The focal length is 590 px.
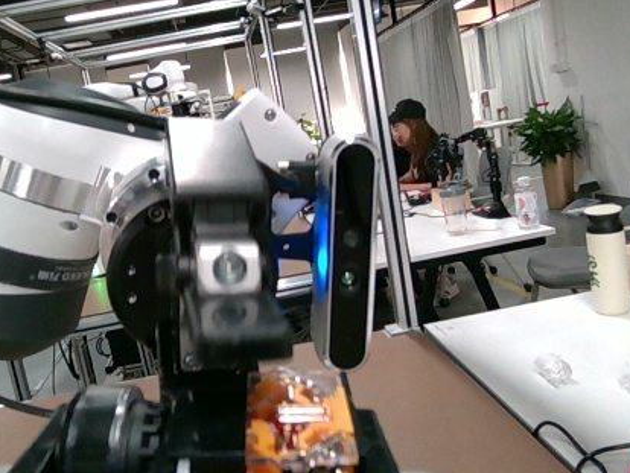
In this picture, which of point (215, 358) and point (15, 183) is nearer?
point (215, 358)

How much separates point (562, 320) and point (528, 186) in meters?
1.085

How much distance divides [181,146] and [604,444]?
0.850m

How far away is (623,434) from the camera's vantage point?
2.794ft

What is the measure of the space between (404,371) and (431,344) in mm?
140

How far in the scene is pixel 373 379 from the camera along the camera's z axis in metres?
1.129

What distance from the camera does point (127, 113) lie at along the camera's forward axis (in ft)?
0.787

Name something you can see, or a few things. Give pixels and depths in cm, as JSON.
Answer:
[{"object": "switch", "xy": [294, 461], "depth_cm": 12.1}]

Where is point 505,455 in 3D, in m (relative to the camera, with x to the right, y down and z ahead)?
(0.260, 0.300, 0.838)

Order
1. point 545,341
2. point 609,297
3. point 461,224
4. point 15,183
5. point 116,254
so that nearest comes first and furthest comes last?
point 116,254, point 15,183, point 545,341, point 609,297, point 461,224

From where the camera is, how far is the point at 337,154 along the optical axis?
194 mm

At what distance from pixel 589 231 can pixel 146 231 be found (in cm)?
123.7

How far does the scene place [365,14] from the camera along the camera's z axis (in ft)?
3.977

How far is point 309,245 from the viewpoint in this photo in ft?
0.695

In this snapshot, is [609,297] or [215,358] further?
[609,297]

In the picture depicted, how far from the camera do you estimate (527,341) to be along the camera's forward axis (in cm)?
119.9

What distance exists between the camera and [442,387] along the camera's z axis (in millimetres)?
1067

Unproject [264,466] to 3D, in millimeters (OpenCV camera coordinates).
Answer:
(-11, 47, 121)
